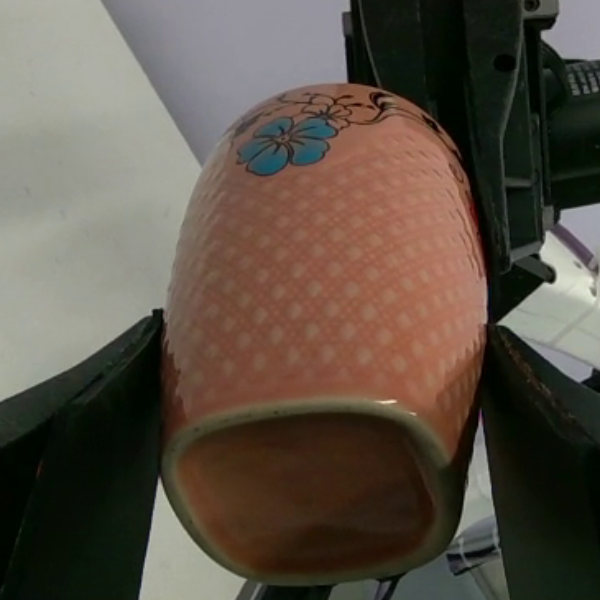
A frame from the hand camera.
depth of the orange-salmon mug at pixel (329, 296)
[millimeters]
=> Roughly 111 mm from the viewpoint.
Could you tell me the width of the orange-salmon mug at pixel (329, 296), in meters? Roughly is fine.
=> Approximately 0.06 m.
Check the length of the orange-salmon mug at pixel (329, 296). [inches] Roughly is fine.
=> 4 in.
